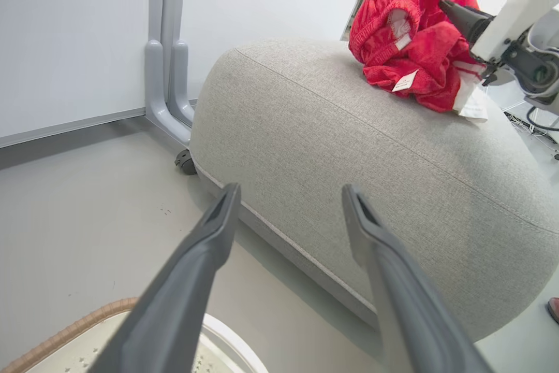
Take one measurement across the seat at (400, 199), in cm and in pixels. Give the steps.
Real size ≈ 52.5 cm
Opposite edges: (195, 119), (558, 262)
Size in the image = √((558 - 195)² + (262 - 119)²) = 390 px
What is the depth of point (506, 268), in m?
0.268
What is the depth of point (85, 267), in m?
0.384
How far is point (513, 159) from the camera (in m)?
0.313
